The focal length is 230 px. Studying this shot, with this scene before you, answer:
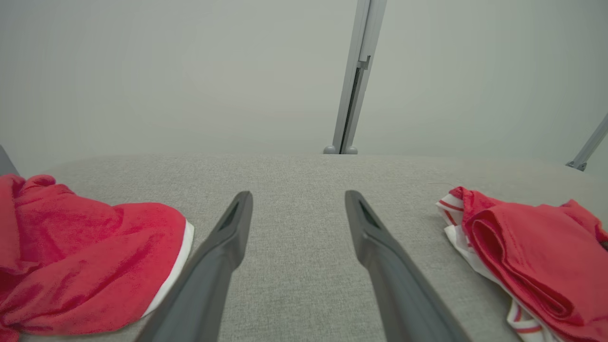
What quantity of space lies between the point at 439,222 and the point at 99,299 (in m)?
0.305

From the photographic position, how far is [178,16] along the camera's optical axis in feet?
1.660

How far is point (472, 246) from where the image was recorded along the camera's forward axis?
20.6cm

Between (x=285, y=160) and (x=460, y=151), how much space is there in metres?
0.753

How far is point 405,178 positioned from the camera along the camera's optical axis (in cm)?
34.4

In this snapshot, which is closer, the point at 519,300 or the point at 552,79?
the point at 519,300

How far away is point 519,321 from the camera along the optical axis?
161mm

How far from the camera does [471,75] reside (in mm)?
680

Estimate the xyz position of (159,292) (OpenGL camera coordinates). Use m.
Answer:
(-0.101, -0.077, -0.161)

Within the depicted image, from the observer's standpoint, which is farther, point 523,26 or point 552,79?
point 552,79

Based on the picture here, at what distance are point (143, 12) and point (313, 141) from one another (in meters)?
0.514

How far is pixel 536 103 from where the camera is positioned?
760mm

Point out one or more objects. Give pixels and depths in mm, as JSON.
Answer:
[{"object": "folded garment", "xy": [536, 256], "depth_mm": 174}]

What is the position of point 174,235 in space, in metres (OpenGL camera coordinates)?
(-0.109, -0.045, -0.197)

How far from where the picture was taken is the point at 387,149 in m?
0.789

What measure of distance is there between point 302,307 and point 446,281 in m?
0.124

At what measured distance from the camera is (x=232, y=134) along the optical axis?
2.232 feet

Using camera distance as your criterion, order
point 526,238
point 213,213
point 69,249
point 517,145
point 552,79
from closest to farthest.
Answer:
point 69,249 < point 526,238 < point 213,213 < point 552,79 < point 517,145
